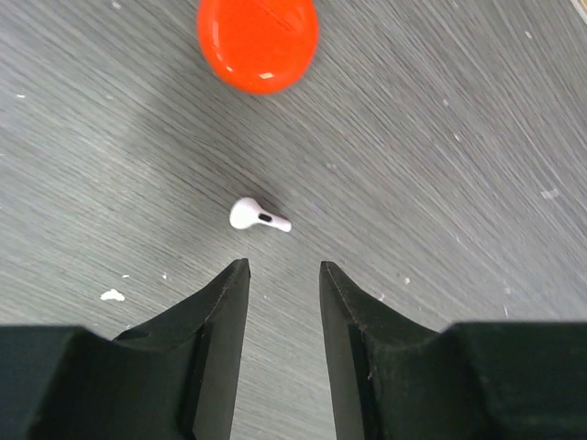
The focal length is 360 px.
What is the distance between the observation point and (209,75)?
15.8 centimetres

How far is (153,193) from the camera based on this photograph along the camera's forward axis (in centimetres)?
16.9

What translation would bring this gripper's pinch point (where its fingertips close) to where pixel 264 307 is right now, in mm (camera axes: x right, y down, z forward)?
(-12, 30, 58)

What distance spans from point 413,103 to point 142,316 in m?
0.18

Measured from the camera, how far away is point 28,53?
0.455ft

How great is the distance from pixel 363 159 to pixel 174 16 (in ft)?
0.36

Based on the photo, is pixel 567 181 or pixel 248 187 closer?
pixel 248 187

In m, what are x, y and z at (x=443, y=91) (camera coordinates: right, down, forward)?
(0.082, -0.071, 0.190)

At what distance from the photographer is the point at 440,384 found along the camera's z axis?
39 millimetres

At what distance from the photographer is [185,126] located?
16.3 centimetres

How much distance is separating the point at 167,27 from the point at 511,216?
0.23 m

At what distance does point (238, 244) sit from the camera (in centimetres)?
18.9

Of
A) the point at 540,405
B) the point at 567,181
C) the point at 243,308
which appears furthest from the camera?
the point at 567,181

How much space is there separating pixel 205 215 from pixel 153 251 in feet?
0.10

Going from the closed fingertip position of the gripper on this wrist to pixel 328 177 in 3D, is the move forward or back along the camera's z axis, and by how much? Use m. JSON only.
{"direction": "forward", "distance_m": 0.041}

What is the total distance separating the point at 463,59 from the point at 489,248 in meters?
0.12

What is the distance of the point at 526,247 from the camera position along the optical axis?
0.25 metres

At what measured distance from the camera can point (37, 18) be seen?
13.6cm

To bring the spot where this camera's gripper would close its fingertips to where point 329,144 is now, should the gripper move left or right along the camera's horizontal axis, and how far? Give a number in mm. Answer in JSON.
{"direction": "right", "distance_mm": 23}

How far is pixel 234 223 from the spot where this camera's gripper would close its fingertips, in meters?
0.04

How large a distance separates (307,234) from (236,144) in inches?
2.45

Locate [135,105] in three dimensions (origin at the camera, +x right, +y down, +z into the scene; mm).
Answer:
(-66, -51, 155)

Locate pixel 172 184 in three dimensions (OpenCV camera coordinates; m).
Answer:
(-0.055, -0.019, 0.170)

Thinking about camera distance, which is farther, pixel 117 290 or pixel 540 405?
pixel 117 290

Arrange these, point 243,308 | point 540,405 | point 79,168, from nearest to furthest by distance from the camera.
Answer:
point 540,405
point 243,308
point 79,168

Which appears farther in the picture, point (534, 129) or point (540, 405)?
point (534, 129)

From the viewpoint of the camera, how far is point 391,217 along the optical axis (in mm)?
209
